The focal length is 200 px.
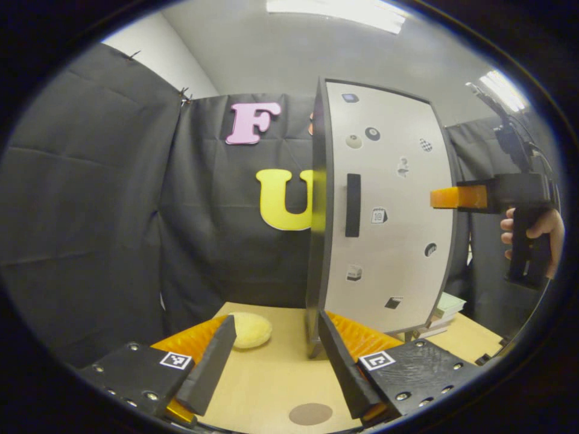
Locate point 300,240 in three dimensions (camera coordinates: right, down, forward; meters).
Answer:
(0.046, 0.113, 0.819)

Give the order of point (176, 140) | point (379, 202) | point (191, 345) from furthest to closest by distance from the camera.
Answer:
point (176, 140) > point (379, 202) > point (191, 345)

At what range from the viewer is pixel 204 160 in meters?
0.87

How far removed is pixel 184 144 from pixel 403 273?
1.13 metres

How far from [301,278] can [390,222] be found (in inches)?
21.29

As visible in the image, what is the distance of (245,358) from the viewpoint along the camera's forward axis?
44.1cm

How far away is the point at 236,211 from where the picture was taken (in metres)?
0.83

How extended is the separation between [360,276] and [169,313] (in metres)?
0.97

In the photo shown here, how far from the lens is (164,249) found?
2.586 ft

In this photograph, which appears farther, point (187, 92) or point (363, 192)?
point (187, 92)

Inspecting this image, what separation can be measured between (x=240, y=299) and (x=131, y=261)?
552 mm

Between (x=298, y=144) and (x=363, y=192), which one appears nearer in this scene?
(x=363, y=192)

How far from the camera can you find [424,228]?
1.337 feet

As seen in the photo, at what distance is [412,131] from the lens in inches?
16.08

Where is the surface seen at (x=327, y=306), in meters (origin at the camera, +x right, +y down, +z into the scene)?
(0.096, 0.246, 0.416)

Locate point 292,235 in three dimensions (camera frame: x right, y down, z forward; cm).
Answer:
(1.2, 8.9, 81.9)

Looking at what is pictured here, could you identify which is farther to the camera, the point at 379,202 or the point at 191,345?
the point at 379,202

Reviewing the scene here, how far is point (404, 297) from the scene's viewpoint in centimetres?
41.1

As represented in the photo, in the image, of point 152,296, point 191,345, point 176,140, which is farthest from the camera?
point 176,140

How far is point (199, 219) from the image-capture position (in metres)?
0.82

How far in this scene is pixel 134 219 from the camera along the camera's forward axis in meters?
0.64

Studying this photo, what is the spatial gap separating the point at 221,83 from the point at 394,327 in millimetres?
3033

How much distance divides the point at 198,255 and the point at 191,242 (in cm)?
7.8
